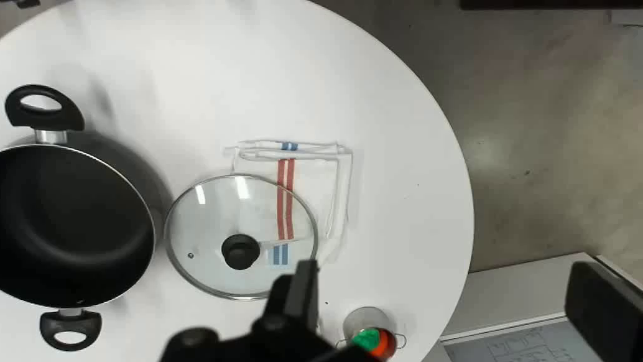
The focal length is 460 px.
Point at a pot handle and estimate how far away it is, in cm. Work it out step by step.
Pixel: (63, 119)
Opposite edges: (43, 130), (46, 86)
Span in the image = sqrt((46 - 43)**2 + (130 - 86)**2) = 44 px
Actual span ~ 5.4 cm
Depth = focal length * actual span / span in the image = 460 * 5.4 / 44 = 56.5 cm
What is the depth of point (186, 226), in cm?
74.1
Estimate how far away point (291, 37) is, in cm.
65.4
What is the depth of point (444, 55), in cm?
137.6
